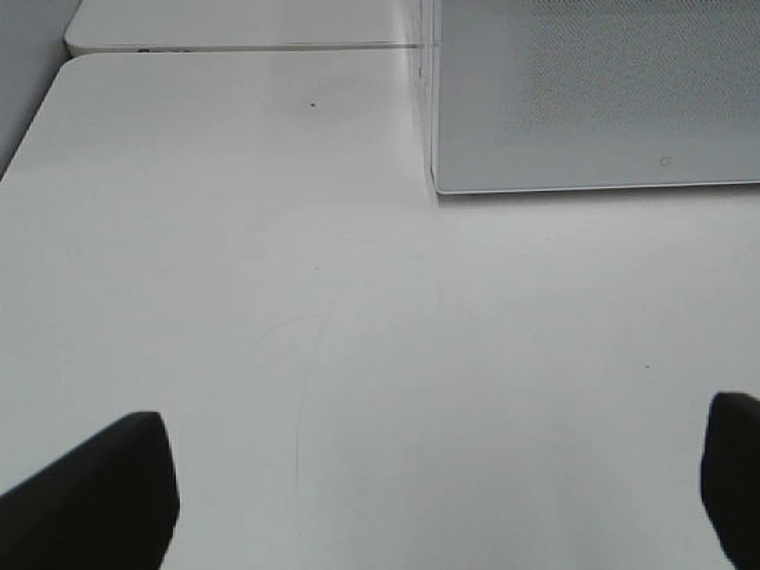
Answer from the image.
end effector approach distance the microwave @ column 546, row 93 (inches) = 15.7
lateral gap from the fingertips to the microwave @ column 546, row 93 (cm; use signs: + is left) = -8.0
